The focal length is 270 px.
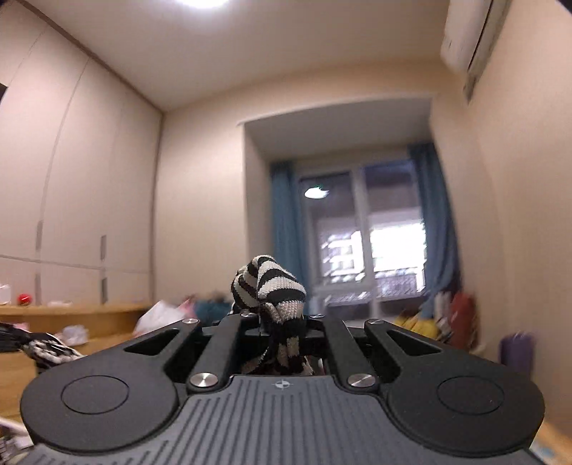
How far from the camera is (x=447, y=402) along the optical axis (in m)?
0.043

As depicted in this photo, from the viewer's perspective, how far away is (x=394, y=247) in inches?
93.77

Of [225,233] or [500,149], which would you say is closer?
[500,149]

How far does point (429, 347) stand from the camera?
0.069 meters

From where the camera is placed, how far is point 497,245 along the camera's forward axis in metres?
1.232

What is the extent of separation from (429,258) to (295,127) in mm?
1542

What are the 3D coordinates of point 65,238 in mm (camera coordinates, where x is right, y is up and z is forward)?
(-1251, 16, 1169)

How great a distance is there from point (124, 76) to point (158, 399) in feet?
8.062

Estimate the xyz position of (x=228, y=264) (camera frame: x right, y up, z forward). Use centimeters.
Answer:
(-38.2, -16.2, 184.9)

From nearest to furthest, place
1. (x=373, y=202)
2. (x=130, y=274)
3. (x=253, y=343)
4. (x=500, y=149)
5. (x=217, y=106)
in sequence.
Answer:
1. (x=253, y=343)
2. (x=500, y=149)
3. (x=130, y=274)
4. (x=217, y=106)
5. (x=373, y=202)

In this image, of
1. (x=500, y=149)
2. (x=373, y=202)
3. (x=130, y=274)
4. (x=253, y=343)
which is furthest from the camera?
(x=373, y=202)

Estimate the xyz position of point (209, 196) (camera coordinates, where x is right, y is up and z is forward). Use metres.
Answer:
(-0.561, 0.337, 1.972)

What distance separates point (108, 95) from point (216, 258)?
153.4 cm

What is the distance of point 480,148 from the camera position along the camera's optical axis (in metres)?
1.400

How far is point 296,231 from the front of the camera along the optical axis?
2520mm

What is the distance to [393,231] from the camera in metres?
2.408

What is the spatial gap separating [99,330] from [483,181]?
2.607m

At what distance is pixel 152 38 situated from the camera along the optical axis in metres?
1.338

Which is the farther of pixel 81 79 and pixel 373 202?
pixel 373 202

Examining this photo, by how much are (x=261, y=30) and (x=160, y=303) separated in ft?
6.393

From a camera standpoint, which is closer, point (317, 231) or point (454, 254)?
point (454, 254)

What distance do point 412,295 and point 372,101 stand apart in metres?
1.714

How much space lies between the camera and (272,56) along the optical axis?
1.730 m
